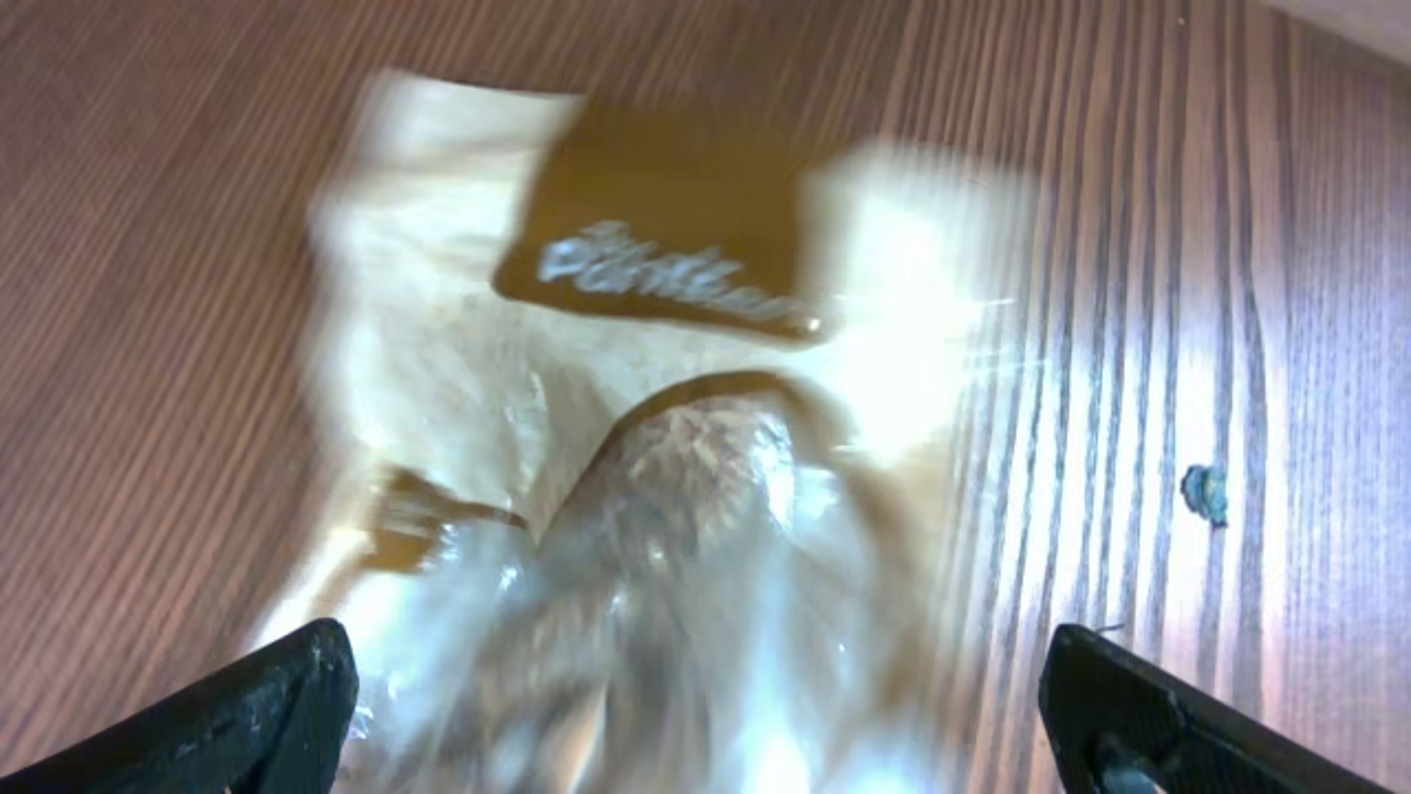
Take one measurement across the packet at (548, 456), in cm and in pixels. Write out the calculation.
True size ≈ 15.7 cm
Edges: (320, 423), (946, 516)
Size in the image = √((946 − 320)² + (516 − 423)²) = 633 px
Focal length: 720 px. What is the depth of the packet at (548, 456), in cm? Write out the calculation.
Distance = focal length × true size / size in the image = 720 × 15.7 / 633 = 17.9 cm
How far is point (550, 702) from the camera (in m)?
0.159
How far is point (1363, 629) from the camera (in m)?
0.202
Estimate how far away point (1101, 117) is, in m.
0.236
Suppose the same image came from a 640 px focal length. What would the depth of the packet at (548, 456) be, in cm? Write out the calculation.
Distance = focal length × true size / size in the image = 640 × 15.7 / 633 = 15.9 cm
